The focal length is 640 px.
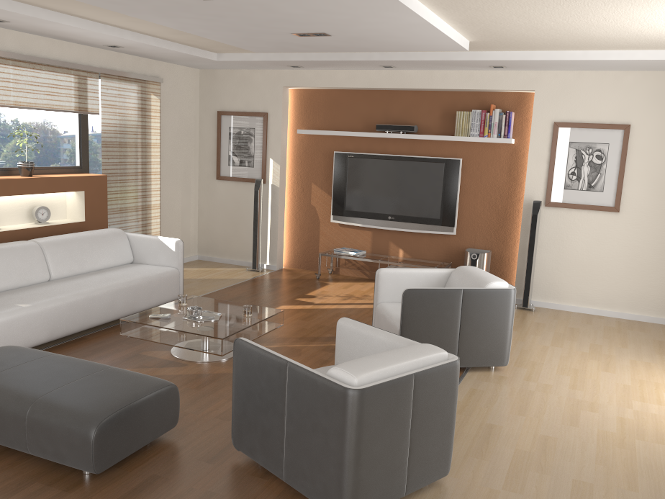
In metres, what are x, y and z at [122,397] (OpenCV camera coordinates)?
(-1.07, 0.75, 3.24)

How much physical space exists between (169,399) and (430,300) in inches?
79.8

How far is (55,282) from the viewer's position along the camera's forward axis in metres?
5.47

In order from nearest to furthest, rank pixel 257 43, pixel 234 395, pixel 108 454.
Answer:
pixel 108 454, pixel 234 395, pixel 257 43

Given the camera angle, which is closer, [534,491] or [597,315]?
[534,491]

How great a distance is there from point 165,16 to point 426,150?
12.2ft

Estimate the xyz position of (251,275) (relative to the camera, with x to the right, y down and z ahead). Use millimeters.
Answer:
(-1000, 321, 7887)

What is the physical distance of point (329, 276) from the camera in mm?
8071

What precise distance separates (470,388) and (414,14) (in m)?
2.57

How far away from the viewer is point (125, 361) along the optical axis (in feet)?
15.5

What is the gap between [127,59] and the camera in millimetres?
7126

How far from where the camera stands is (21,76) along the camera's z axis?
231 inches

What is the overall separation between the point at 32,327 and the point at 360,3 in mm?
3245

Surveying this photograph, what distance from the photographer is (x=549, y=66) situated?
6345mm

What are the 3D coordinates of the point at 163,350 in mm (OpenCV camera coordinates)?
(-1322, 790, 4998)

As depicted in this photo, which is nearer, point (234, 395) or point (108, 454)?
point (108, 454)

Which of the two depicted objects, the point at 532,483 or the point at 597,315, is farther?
the point at 597,315

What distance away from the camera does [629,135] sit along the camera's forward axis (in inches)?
253

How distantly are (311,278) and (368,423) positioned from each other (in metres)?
5.21

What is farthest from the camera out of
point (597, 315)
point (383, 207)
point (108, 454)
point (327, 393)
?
point (383, 207)

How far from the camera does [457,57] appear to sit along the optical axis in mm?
6228

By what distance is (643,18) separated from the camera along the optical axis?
4313mm

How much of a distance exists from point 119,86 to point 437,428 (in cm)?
555
